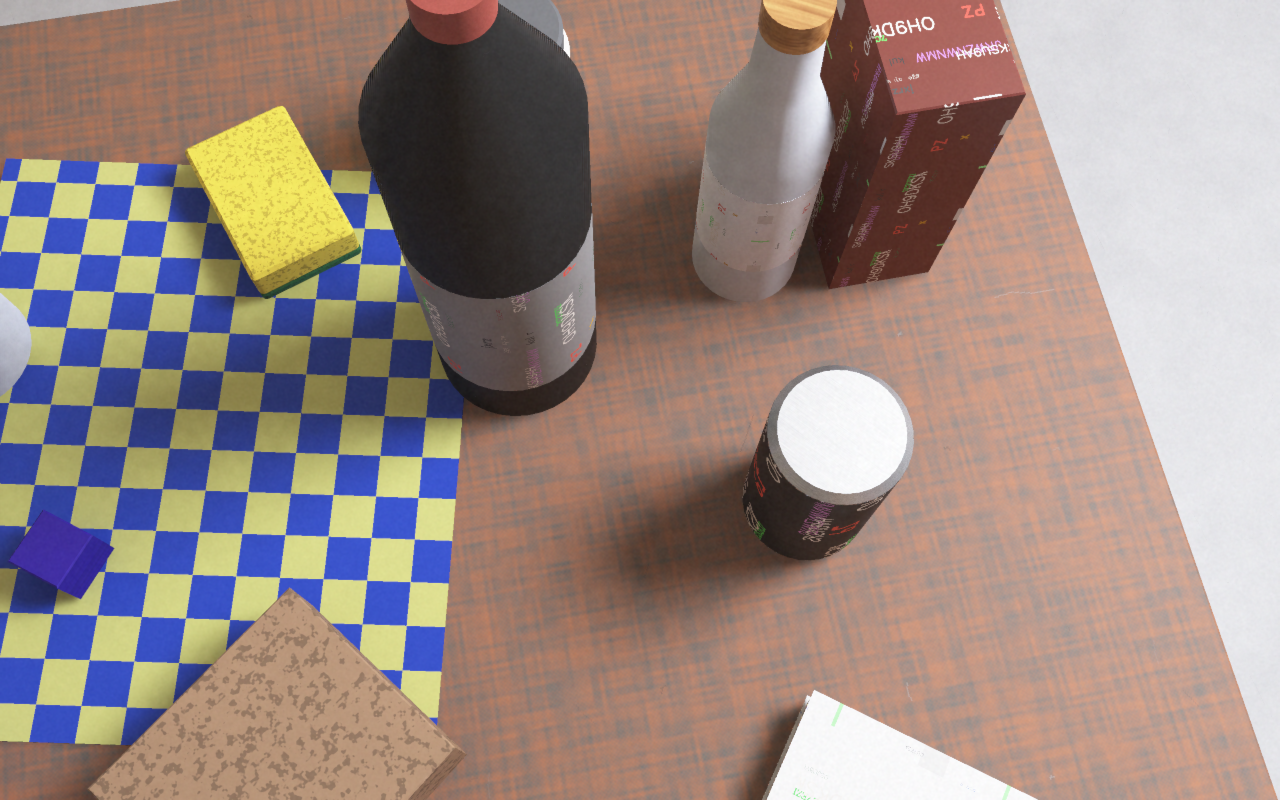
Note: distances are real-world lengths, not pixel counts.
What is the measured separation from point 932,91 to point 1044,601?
278 millimetres

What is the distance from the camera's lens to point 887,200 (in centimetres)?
61.6

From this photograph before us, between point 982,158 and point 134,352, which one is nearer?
point 982,158

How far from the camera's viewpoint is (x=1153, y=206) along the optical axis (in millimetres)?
1414

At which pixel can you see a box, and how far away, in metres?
(286, 725), 0.573 metres

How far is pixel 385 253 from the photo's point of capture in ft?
2.331

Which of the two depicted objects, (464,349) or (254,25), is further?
(254,25)

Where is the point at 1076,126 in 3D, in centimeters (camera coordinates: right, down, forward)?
(51.0, -31.9, 144.8)

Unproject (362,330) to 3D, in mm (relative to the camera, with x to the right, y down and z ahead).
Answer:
(-155, -39, 694)

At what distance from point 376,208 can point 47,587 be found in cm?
27.1

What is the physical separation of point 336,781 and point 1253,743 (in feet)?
1.491

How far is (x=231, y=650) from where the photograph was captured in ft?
1.917

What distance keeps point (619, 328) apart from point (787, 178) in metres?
0.160

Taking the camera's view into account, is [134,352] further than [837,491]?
Yes

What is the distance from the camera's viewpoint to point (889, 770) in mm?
598

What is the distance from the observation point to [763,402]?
68.6 cm

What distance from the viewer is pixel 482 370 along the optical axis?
61.8 cm

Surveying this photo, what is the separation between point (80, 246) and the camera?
708 mm
